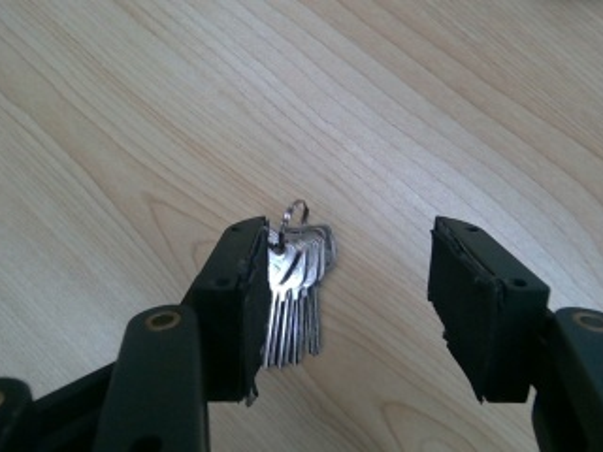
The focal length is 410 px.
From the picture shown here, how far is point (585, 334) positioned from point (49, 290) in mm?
196

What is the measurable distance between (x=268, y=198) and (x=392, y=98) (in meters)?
0.069

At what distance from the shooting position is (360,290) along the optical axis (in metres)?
0.167

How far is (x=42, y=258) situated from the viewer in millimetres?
185

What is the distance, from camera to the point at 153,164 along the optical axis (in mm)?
184

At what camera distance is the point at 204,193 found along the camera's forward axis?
180 mm

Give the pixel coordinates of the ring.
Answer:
[293, 219]

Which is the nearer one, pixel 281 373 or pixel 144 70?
pixel 281 373

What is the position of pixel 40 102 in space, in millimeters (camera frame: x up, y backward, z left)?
(58, -195, 122)

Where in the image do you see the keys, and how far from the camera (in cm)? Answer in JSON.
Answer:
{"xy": [294, 292], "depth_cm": 16.7}

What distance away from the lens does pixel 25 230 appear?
18.8cm

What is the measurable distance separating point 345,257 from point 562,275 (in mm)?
86

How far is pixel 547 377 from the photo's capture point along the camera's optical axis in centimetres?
6.6

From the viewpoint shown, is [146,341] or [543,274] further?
[543,274]

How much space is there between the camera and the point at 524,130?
16.7cm

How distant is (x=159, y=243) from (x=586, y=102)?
0.190m

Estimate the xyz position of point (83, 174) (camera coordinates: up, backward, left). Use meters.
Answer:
(0.023, -0.188, 0.098)

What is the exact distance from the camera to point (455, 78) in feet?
0.567

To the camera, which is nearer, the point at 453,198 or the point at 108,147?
the point at 453,198
